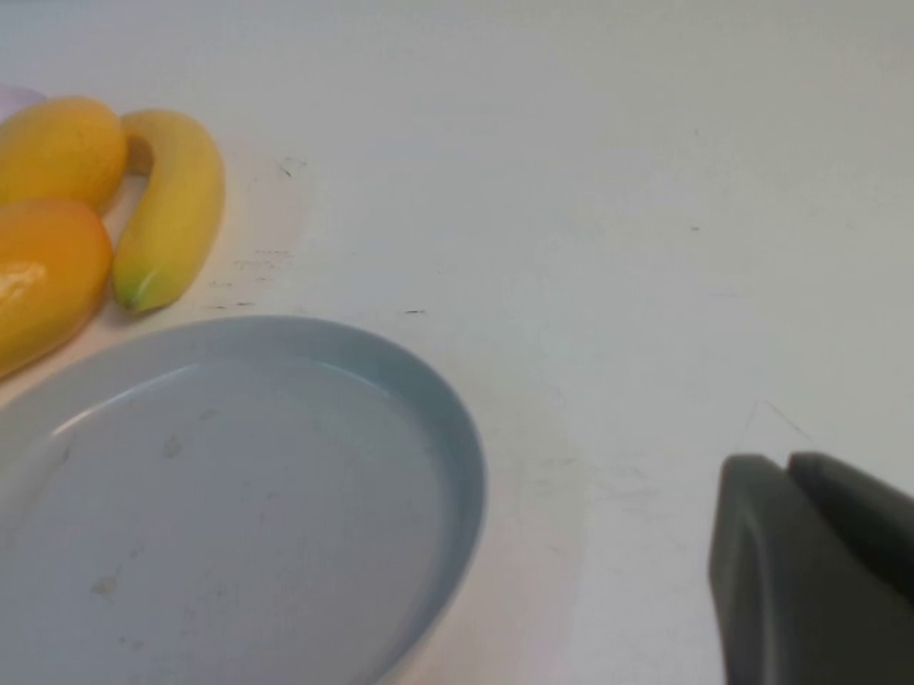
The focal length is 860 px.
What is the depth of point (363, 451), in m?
0.294
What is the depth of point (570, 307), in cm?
34.7
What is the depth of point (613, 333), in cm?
33.3
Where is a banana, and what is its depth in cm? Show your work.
Position in the image: (176, 207)
Endpoints: (133, 210), (221, 215)
Apparent span = √((221 - 133)² + (215 - 210)²) = 88 px
True span ≈ 3.7 cm
Distance = focal length · true span / apparent span = 860 · 3.7 / 88 = 36.2 cm
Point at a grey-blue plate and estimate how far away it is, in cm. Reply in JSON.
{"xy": [464, 473], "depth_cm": 27.7}
